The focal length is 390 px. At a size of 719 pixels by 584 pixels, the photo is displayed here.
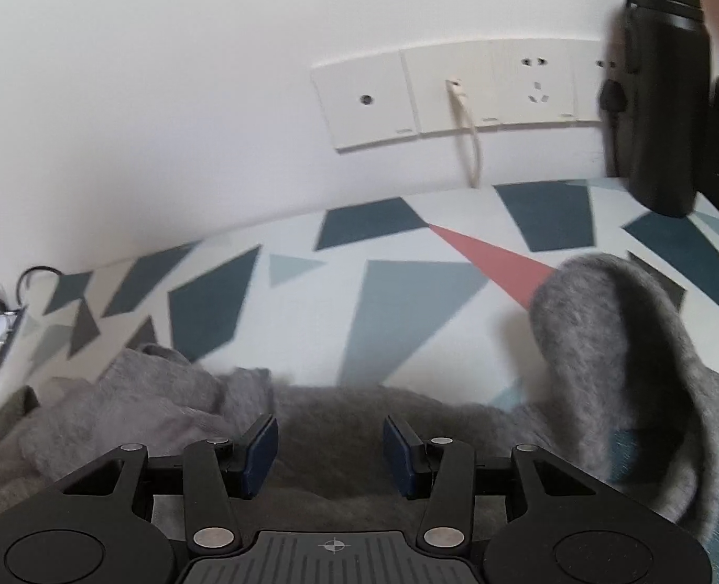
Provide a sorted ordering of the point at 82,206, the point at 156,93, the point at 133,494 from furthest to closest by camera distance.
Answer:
the point at 82,206
the point at 156,93
the point at 133,494

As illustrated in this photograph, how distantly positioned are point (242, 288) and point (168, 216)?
0.606 feet

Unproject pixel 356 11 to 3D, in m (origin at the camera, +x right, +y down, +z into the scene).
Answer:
(0.004, -0.261, 0.296)

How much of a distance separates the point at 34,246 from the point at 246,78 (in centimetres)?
44.6

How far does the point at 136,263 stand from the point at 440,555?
0.523m

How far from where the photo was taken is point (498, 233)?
32.9 centimetres

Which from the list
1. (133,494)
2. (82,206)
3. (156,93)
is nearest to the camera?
(133,494)

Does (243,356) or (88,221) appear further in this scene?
(88,221)

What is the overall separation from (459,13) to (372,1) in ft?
0.260

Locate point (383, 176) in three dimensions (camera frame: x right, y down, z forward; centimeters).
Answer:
(2.7, -12.3, 40.9)

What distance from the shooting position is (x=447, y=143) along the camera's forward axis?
1.243ft

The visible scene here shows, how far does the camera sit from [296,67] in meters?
0.335

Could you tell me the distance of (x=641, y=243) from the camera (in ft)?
0.917

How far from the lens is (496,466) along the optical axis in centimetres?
8.3

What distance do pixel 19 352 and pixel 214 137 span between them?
388 mm

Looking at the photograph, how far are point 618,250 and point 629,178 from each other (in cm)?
13.2

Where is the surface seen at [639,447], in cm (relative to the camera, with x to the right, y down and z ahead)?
(15.4, 7.8, 16.1)

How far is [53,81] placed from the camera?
31.2cm

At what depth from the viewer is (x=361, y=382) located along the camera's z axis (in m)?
0.248

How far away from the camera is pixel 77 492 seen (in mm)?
58

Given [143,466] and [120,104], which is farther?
[120,104]

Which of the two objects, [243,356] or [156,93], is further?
[156,93]

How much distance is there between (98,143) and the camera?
37.6 cm
